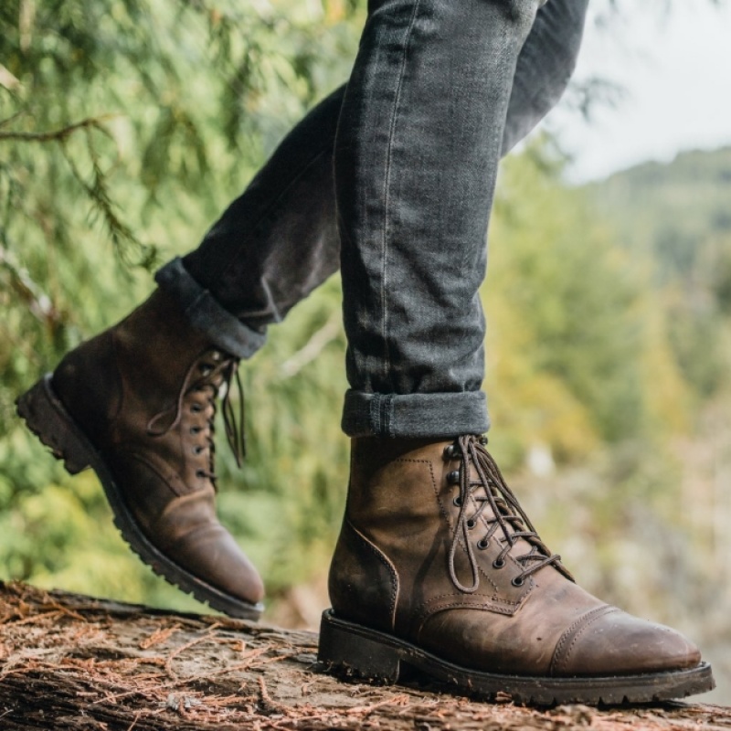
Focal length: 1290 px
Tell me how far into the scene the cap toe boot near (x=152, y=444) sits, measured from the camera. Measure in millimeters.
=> Roughly 1200 mm from the viewpoint.
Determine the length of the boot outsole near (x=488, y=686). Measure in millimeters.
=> close to 297 mm
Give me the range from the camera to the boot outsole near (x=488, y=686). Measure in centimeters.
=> Roughly 97.6 cm from the viewpoint.
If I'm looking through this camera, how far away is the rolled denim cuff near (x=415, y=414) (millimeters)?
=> That's 994 mm.
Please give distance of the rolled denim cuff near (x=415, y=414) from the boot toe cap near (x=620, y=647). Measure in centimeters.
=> About 22.9 cm, straight-line.
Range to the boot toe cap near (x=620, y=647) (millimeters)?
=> Estimated at 941 mm.
